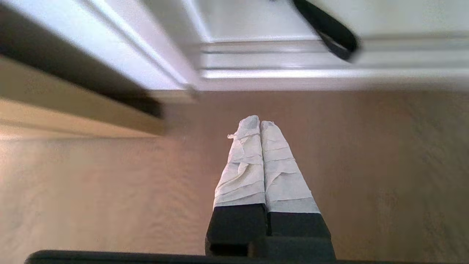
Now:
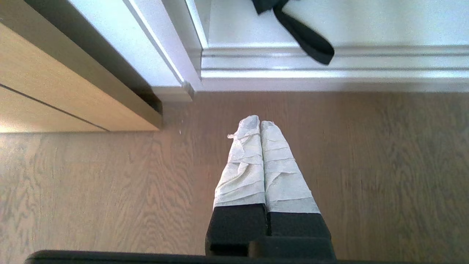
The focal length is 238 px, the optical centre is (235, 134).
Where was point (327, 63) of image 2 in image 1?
[349, 59]
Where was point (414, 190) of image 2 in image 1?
[442, 202]
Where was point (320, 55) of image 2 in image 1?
[341, 48]
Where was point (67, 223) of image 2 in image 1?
[75, 231]
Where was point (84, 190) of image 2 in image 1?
[89, 198]
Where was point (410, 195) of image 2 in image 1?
[437, 207]
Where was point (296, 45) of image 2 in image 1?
[313, 37]
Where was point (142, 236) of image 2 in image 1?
[151, 246]
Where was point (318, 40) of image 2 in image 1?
[340, 32]
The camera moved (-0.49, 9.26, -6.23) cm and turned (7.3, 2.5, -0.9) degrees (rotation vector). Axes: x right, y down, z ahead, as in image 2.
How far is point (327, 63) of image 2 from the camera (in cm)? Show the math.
In image 1: (349, 59)
Lens distortion: small
Corrected for the turn = (349, 59) rotated by (-7.3, -2.5, 0.9) degrees = (334, 94)
Parallax in y = 94 - 63 = 31 px
Pixels from centre = 94 - 134 = -40 px
Depth = (focal length * move down - pixels from centre * move ahead) / parallax = (238 * 9.26 - (-40) * (-6.23)) / 31 = (2203.88 - 249.2) / 31 = 1954.68 / 31 = 63.1 cm
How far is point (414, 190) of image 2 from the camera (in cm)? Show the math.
In image 1: (442, 202)
Lens distortion: small
Corrected for the turn = (442, 202) rotated by (-7.3, -2.5, 0.9) degrees = (432, 236)
Parallax in y = 236 - 190 = 46 px
Pixels from centre = 236 - 134 = 102 px
Depth = (focal length * move down - pixels from centre * move ahead) / parallax = (238 * 9.26 - 102 * (-6.23)) / 46 = (2203.88 - (-635.46)) / 46 = 2839.34 / 46 = 61.7 cm
